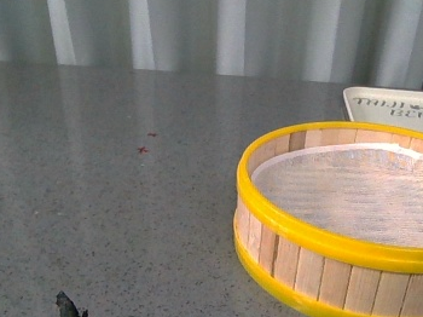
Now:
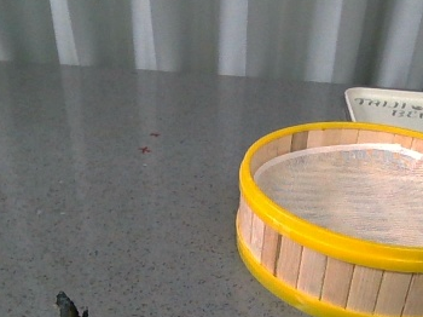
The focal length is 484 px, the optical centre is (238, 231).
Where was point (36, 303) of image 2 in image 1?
[33, 304]
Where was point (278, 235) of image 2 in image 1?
[275, 235]
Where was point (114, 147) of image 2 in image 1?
[111, 147]
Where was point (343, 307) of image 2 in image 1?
[341, 308]
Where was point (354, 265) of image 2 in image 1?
[352, 266]
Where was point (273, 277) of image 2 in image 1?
[271, 278]
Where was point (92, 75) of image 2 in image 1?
[90, 75]
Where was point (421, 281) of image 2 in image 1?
[419, 281]
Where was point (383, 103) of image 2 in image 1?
[382, 102]
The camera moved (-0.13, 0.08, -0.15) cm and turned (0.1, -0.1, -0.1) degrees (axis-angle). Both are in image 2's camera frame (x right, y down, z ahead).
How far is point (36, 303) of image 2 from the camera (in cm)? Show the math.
Match in image 1: (33, 304)
Lens distortion: small
Corrected for the turn = (33, 304) rotated by (-0.1, 0.1, 0.1) degrees = (34, 304)
Shift in x = 34 - 36 = -2 px, too small to triangulate
Depth by eye ≈ 32.5 cm
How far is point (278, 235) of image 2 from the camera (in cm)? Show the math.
Match in image 1: (275, 235)
Lens distortion: small
Corrected for the turn = (275, 235) rotated by (-0.1, 0.1, 0.1) degrees = (276, 236)
Shift in x = 276 - 278 = -2 px, too small to triangulate
Depth by eye ≈ 31.7 cm
